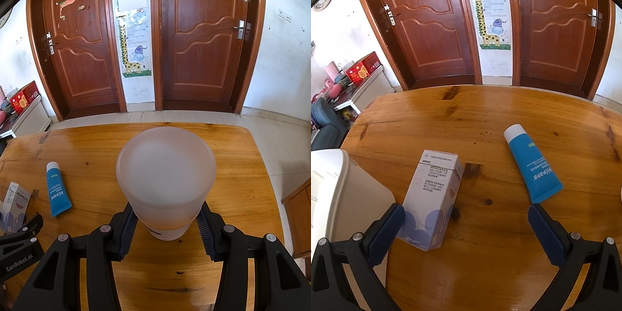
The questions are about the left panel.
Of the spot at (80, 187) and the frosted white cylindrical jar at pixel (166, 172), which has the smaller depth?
the frosted white cylindrical jar at pixel (166, 172)
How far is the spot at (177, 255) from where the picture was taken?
12.4 cm
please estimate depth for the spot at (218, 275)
10.3 cm
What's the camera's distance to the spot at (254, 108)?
128.4 cm
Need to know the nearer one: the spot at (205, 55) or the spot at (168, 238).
the spot at (168, 238)
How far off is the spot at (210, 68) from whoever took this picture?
120.2 cm
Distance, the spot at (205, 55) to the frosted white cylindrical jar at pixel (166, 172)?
148.3 cm
